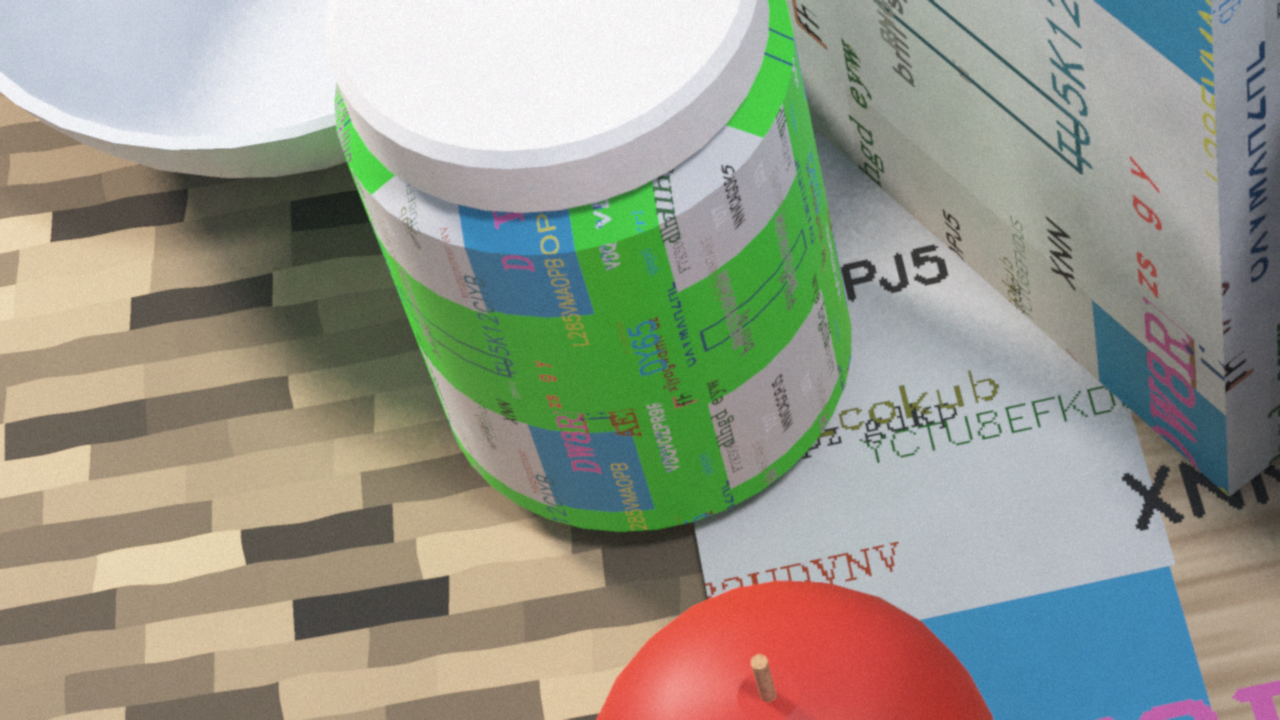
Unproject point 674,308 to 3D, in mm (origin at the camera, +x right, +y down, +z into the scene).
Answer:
(6, -8, 514)

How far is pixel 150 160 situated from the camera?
1.958 feet

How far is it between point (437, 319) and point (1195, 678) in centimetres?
14.2

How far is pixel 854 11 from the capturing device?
1.845ft

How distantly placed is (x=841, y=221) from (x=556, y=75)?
0.407 ft

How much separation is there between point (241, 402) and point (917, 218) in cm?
13.4

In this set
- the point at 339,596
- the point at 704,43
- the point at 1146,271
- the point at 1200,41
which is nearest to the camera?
the point at 1200,41

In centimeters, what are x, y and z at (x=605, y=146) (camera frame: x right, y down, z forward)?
(-0.5, -3.3, 48.4)

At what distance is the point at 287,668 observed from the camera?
1.867 ft

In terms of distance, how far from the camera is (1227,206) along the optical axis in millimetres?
488

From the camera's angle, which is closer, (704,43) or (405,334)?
(704,43)

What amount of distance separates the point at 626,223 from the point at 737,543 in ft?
0.296

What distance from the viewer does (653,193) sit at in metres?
0.496

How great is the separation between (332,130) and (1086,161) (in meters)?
0.147

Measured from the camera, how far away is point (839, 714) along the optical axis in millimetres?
474

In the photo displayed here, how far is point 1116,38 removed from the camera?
480mm

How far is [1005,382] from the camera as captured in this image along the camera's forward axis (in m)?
0.575

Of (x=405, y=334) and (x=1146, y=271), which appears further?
(x=405, y=334)

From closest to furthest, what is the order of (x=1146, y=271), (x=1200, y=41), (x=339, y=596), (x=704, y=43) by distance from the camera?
(x=1200, y=41) → (x=704, y=43) → (x=1146, y=271) → (x=339, y=596)

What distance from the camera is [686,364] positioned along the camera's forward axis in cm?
52.6

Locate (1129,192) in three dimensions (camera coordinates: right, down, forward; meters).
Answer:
(0.079, -0.027, 0.510)

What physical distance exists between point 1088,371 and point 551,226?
0.124 metres
